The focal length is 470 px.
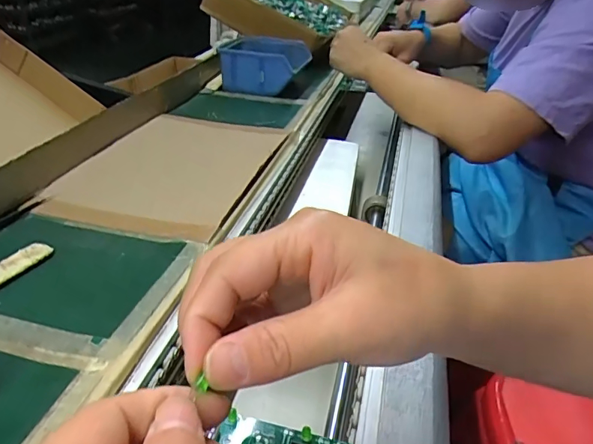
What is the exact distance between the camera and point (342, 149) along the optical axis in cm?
74.3

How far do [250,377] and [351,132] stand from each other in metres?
0.884

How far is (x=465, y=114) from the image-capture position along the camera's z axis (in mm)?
603

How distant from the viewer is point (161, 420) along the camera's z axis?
146 mm

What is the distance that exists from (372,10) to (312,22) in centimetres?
97.5

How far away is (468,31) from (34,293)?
0.972 m

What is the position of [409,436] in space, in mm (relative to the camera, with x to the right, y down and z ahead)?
(61, 115, 250)

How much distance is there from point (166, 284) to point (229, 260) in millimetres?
178

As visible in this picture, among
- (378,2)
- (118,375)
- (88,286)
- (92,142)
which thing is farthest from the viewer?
(378,2)

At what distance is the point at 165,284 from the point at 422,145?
0.419 meters

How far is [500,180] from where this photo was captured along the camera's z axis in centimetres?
80.8

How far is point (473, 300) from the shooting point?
0.629 feet

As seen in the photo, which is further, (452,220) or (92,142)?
(452,220)

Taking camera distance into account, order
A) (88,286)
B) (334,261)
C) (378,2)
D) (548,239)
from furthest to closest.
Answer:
(378,2) → (548,239) → (88,286) → (334,261)

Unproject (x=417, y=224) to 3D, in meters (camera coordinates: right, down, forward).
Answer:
(0.111, 0.002, 0.427)

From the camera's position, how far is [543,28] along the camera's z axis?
57.1 cm

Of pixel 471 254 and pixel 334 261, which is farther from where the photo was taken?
pixel 471 254

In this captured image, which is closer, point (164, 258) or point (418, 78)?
point (164, 258)

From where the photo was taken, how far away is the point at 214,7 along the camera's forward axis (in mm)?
981

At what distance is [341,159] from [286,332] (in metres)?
0.561

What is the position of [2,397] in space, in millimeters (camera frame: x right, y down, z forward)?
(-164, 98, 259)

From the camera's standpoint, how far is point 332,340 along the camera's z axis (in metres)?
0.166

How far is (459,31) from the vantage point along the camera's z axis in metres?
0.971
